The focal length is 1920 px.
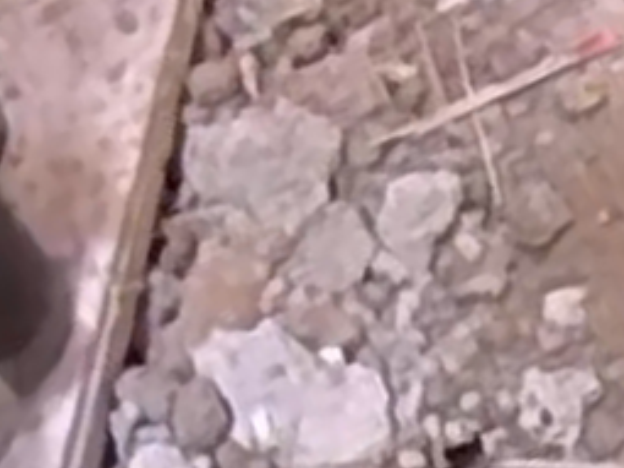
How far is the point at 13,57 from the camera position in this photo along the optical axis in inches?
27.74

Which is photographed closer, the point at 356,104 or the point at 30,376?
the point at 30,376

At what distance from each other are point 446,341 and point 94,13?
6.96 inches

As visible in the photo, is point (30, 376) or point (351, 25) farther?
point (351, 25)

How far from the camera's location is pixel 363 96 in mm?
706

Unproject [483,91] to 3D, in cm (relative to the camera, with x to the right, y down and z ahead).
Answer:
(6.3, -5.2, 70.4)

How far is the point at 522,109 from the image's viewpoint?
27.48 inches

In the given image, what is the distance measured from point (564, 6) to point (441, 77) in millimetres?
55

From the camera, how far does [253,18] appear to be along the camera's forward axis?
2.384 ft

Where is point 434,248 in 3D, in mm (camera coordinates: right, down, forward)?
(43, 5, 673)

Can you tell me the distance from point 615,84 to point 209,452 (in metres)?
0.20

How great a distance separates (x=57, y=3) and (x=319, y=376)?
0.18 m

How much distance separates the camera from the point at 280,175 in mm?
687

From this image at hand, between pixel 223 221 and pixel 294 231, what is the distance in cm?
2.5

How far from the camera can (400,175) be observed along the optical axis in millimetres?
692

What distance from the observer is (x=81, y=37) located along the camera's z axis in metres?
0.70

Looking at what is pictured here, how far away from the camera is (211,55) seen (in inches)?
28.61

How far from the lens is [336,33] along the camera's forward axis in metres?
0.73

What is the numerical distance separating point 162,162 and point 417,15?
0.388ft

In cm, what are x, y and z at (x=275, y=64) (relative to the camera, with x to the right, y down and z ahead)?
(-1.4, -6.3, 72.1)
